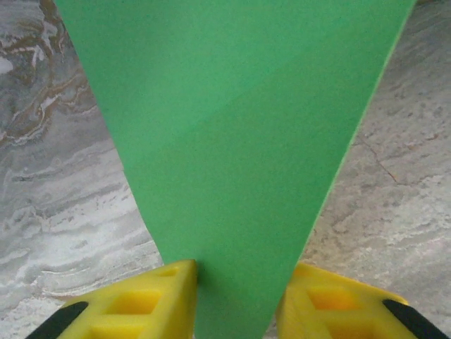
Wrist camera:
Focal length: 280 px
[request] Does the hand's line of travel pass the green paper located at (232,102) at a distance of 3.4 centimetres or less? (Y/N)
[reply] N
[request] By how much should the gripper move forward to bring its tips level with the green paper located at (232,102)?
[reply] Still 1.1 centimetres.
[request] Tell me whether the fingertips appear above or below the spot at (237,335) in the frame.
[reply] In the frame, the fingertips are above the spot at (237,335).
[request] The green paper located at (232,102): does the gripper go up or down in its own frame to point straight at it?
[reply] The gripper should go up.
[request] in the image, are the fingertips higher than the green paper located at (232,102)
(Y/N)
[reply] N.
